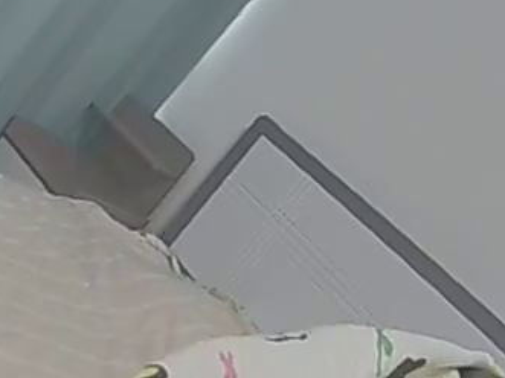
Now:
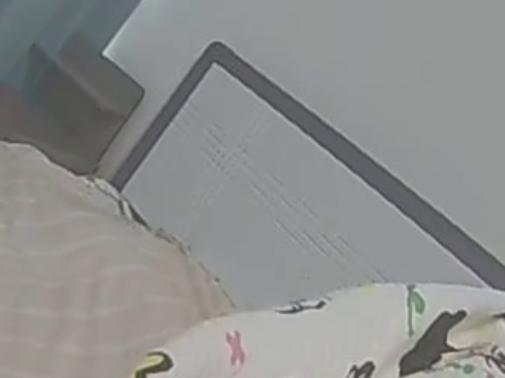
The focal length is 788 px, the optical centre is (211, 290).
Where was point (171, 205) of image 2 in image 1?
[218, 263]
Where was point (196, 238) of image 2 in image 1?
[243, 296]
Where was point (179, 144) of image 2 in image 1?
[225, 207]
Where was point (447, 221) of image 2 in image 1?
[471, 296]
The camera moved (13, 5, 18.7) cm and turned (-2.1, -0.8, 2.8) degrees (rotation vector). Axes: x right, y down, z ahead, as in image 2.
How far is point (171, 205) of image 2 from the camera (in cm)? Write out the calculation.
Match in image 1: (218, 263)
Lens distortion: small
With the camera's turn undone = (218, 263) rotated by (2.1, 0.8, -2.8) degrees = (227, 233)
Parallax in x = 227 - 171 = 56 px
Pixels from centre = 227 - 211 = 16 px
Depth = (focal length * move right - pixels from centre * move ahead) / parallax = (788 * 13 - 16 * 18.7) / 56 = (10244 - 299.2) / 56 = 9944.8 / 56 = 177.6 cm
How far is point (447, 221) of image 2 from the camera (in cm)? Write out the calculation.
Match in image 1: (471, 296)
Lens distortion: too large to triangulate
Depth: about 135.3 cm
